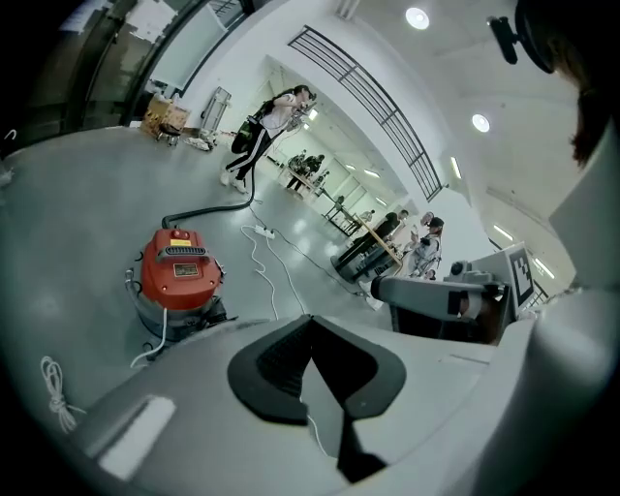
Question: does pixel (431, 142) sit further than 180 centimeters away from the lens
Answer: yep

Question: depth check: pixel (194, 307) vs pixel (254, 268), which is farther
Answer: pixel (254, 268)

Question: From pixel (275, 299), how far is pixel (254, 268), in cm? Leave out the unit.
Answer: 28.9

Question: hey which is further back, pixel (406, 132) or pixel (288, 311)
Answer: pixel (406, 132)

